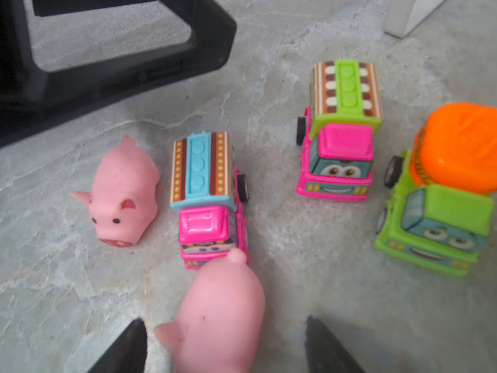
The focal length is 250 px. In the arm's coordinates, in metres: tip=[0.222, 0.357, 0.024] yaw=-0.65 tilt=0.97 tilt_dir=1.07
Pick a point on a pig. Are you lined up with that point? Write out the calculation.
Pig: pixel (219, 336)
Spot straight below the gripper: (222, 334)
Gap right in the picture ~ 0.001 m
Gap up in the picture ~ 0.000 m
Picture right, in the arm's axes = (cos(yaw), sin(yaw)) = (cos(-0.65), sin(-0.65)) = (0.796, -0.605)
Picture up, in the arm's axes = (-sin(yaw), cos(yaw)) = (0.605, 0.796)
Move = gap right * picture right + gap up * picture up = 0.001 * (0.796, -0.605) + 0.000 * (0.605, 0.796) = (0.001, -0.001) m
New position = tip + move = (0.222, 0.357) + (0.001, -0.001) = (0.223, 0.356) m
Distance to move = sqrt(0.001**2 + (-0.001)**2) = 0.001 m
Lined up (within 0.02 m)? 0.001 < 0.02, so yes
